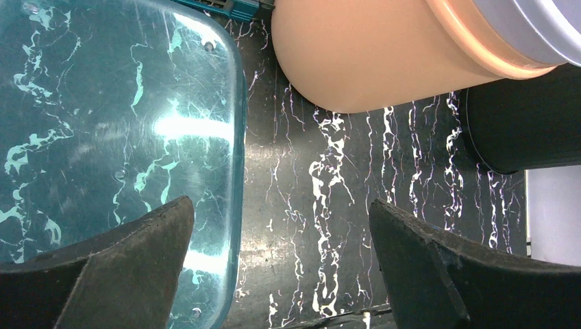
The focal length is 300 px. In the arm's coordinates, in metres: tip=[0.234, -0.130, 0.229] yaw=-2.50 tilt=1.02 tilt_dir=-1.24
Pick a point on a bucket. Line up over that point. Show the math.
Bucket: pixel (374, 54)
Where the gripper would land: (217, 195)
Error right in the image ≈ 0.112 m
Error up in the image ≈ 0.122 m
Image right, in the arm's axes = (cos(yaw), sin(yaw)) = (cos(-2.50), sin(-2.50)) = (-0.801, -0.598)
Image up, in the arm's axes = (-sin(yaw), cos(yaw)) = (0.598, -0.801)
Move = error right × image right + error up × image up = 0.112 × (-0.801, -0.598) + 0.122 × (0.598, -0.801) = (-0.017, -0.165) m
Goal = tip + move = (0.234, -0.130) + (-0.017, -0.165) = (0.217, -0.295) m
Length of the move = √((-0.017)² + (-0.165)²) = 0.166 m
Already lined up (within 0.02 m)? 0.166 ≥ 0.02, so no
